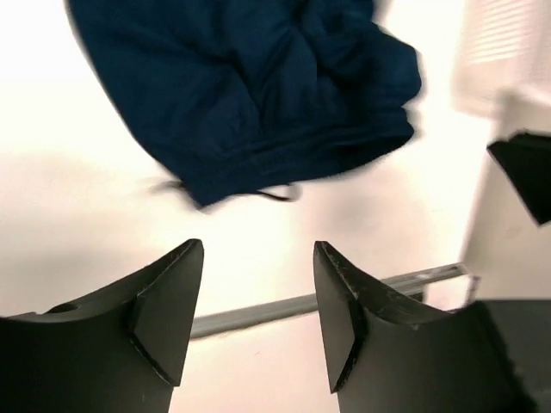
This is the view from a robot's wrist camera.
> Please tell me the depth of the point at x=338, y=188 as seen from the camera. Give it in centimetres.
49.3
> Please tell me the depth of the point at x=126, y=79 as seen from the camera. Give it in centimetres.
30.7
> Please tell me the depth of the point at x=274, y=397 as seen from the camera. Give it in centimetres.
54.0
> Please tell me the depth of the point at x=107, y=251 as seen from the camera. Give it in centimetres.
34.3
